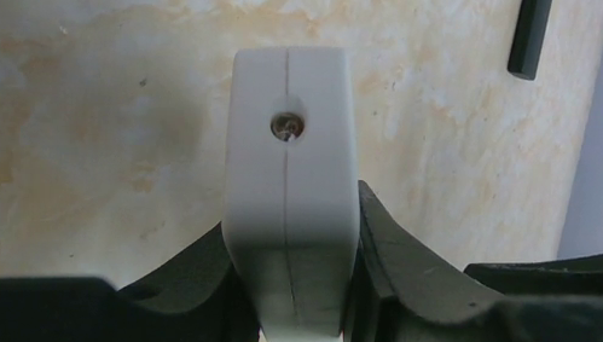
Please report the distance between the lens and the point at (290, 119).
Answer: 0.088 metres
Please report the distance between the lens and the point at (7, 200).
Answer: 0.123 metres
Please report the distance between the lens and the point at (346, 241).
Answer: 0.085 metres
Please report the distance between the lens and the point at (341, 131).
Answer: 0.087 metres
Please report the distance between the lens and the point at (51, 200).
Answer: 0.131 metres
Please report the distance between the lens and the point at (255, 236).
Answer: 0.083 metres
